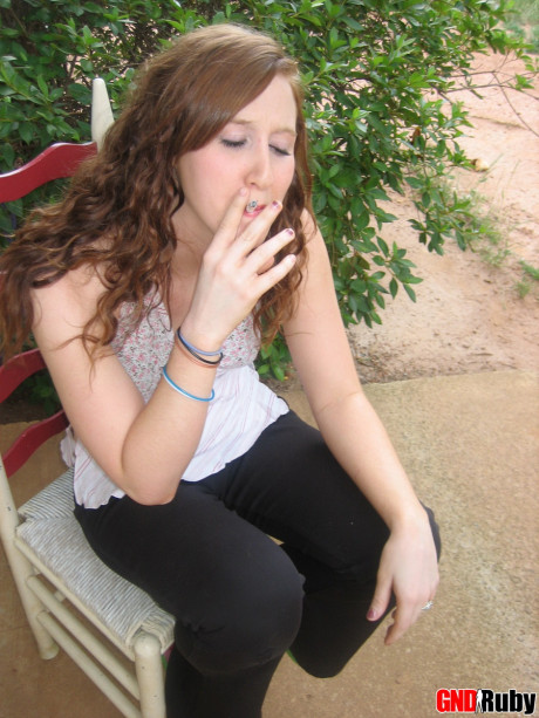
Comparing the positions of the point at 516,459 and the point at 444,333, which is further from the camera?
the point at 444,333

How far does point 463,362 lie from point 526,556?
112 centimetres

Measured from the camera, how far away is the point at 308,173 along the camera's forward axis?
1.46 meters

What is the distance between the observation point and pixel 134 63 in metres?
1.96

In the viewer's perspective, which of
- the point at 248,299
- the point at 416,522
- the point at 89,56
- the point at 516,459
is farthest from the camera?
the point at 516,459

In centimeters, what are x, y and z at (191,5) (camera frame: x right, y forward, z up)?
(-26, 198, 116)

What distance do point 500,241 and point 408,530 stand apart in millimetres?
2919

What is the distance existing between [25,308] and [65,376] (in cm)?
15

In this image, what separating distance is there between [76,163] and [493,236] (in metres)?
2.83

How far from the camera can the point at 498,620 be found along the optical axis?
5.98 feet

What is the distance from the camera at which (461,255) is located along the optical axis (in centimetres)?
361

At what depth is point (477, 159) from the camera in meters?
4.30

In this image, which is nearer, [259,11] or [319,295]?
[319,295]

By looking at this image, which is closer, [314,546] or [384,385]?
[314,546]

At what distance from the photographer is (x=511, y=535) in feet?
6.76

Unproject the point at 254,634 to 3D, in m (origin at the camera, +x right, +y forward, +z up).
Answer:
(-0.03, 1.08, -0.49)

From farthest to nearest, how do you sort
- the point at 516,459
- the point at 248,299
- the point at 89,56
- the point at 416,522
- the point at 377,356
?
the point at 377,356 > the point at 516,459 > the point at 89,56 > the point at 416,522 > the point at 248,299

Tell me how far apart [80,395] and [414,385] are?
5.99 ft

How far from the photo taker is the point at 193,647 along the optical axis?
1111 millimetres

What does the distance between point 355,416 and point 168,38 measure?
1.41 m

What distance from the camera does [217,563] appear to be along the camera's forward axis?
111 cm

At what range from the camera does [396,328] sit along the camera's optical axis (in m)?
3.08

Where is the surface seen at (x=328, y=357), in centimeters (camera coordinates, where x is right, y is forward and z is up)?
(14, 145, 0)
